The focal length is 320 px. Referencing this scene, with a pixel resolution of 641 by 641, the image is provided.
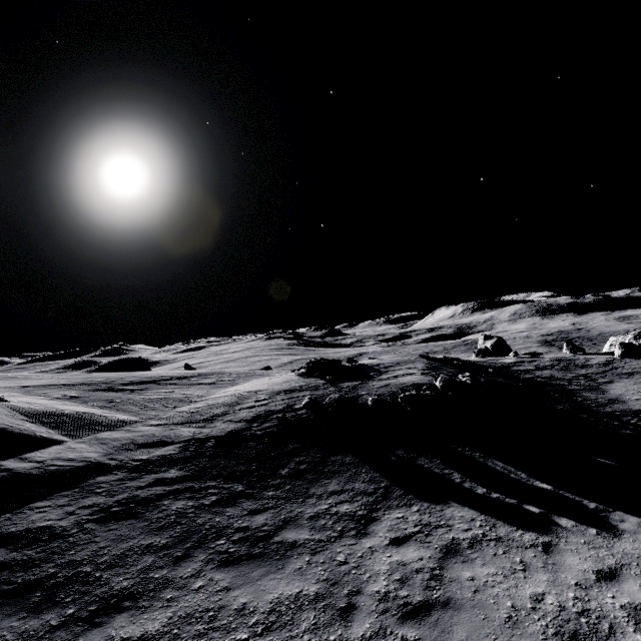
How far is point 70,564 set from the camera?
7355 millimetres

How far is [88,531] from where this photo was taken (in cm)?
844

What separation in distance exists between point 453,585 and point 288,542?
384 cm

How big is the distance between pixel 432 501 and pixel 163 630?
7.16 meters

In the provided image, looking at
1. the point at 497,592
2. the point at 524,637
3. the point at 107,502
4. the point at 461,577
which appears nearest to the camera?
the point at 524,637

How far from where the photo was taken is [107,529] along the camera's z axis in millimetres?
8539

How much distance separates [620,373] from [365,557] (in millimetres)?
23188

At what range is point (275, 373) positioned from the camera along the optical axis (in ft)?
105

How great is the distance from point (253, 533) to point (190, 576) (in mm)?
1774

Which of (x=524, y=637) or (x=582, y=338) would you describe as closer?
(x=524, y=637)

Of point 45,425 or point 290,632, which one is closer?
point 290,632

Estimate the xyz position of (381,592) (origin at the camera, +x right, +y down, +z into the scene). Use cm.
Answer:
(122, 549, 648)

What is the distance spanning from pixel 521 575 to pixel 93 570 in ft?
30.4

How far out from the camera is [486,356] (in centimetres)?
4191

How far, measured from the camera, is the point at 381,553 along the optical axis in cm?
757

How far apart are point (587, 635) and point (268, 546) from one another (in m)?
6.30

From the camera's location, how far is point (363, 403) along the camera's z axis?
1673cm

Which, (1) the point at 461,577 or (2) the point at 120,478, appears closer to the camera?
(1) the point at 461,577

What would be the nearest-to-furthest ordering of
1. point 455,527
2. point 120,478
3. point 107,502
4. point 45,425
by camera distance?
point 455,527
point 107,502
point 120,478
point 45,425

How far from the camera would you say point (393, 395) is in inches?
678

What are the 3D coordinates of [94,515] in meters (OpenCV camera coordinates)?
(-6.43, 5.55, 9.12)

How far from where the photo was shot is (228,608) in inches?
247

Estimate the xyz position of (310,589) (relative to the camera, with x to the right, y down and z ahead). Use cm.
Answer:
(-20, 558, 664)
